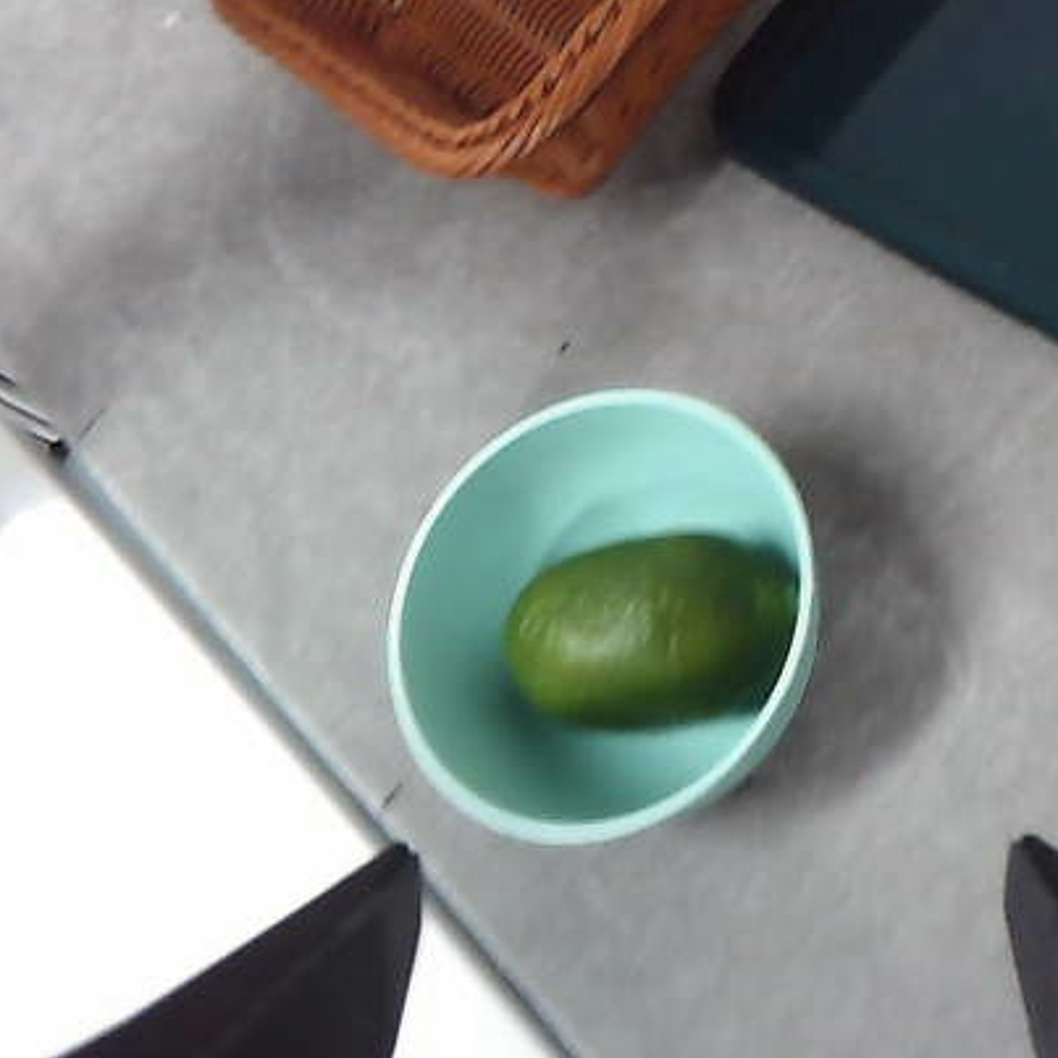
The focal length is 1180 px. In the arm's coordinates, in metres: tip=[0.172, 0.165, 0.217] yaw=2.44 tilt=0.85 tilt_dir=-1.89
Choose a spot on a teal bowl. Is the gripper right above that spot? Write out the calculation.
Teal bowl: pixel (615, 465)
Spot straight below the gripper: (1018, 1005)
Gap right in the picture: about -0.097 m
Gap up in the picture: about 0.149 m
Picture right, in the arm's axes = (cos(yaw), sin(yaw)) = (cos(2.44), sin(2.44)) = (-0.764, 0.645)
Picture up, in the arm's axes = (-sin(yaw), cos(yaw)) = (-0.645, -0.764)
Move = gap right * picture right + gap up * picture up = -0.097 * (-0.764, 0.645) + 0.149 * (-0.645, -0.764) = (-0.022, -0.176) m
New position = tip + move = (0.172, 0.165) + (-0.022, -0.176) = (0.150, -0.011) m
Length of the move = sqrt((-0.022)^2 + (-0.176)^2) = 0.177 m
Lined up (within 0.02 m)? 0.177 >= 0.02, so no
